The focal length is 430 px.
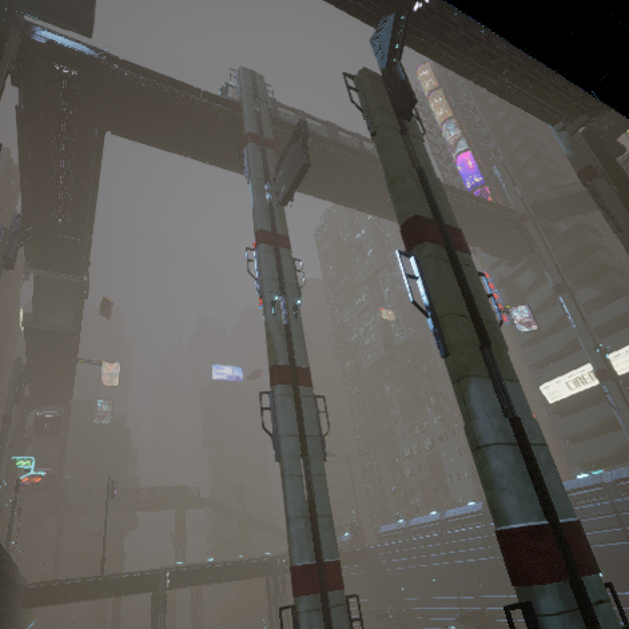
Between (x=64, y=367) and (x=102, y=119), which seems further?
(x=64, y=367)

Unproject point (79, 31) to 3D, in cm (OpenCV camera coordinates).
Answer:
(-1438, -1708, 2686)

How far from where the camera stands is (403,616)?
46.9 m

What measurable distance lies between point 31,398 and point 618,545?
71212 mm

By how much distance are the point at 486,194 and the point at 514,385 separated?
57950 mm

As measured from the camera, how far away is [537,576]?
8.49 m

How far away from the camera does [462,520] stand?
43.9 m

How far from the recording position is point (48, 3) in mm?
25462

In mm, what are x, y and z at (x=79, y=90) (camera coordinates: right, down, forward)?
(-16367, -15392, 30216)

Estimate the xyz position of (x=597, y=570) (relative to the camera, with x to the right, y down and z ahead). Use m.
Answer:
(6.19, 5.66, 9.28)

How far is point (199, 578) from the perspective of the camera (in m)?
43.1

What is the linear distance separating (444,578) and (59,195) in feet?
173

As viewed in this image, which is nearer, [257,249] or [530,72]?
[530,72]

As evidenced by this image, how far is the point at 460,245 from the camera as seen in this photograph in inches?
552

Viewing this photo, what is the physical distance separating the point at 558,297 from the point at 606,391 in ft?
32.0

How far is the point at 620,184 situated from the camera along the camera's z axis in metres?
25.3

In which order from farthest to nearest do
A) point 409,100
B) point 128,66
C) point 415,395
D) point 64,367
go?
1. point 415,395
2. point 64,367
3. point 128,66
4. point 409,100

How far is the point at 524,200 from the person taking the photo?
159 feet

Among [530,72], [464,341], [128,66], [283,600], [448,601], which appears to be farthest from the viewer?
[283,600]

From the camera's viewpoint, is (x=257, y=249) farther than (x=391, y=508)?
No

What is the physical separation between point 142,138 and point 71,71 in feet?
20.4

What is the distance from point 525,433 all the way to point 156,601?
45554 millimetres

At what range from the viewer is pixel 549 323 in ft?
170
